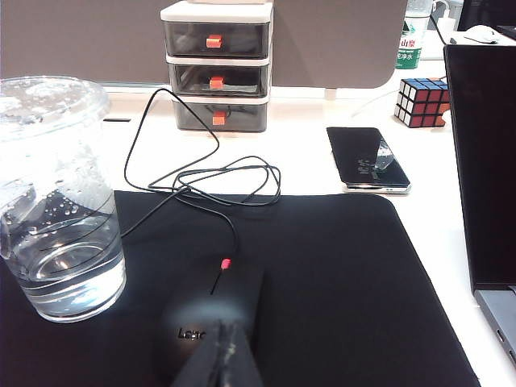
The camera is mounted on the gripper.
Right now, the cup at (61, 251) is 0.170 metres from the gripper tips.
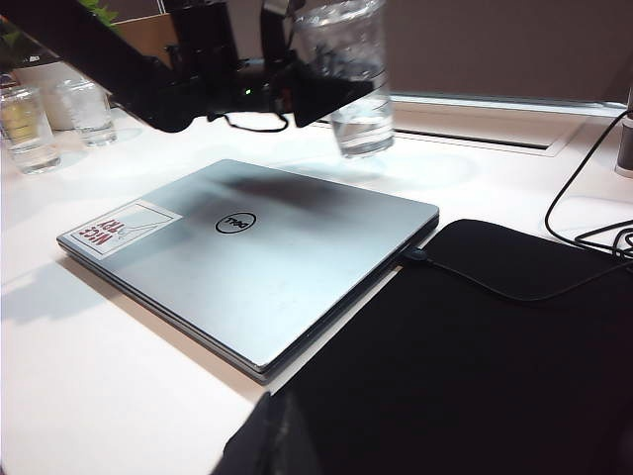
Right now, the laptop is 0.294 metres from the gripper tips.
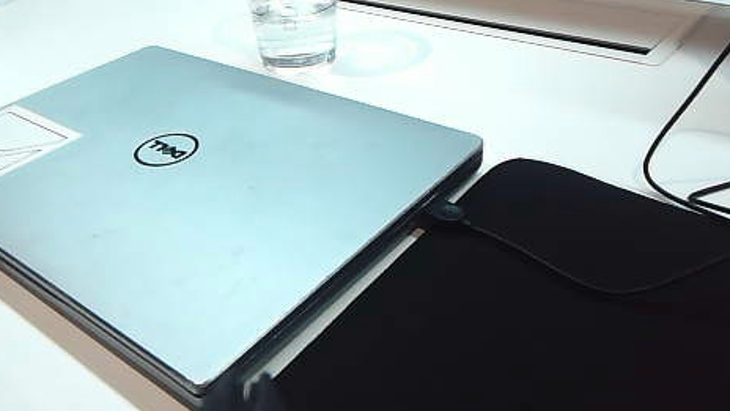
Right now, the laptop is 0.305 metres from the gripper tips.
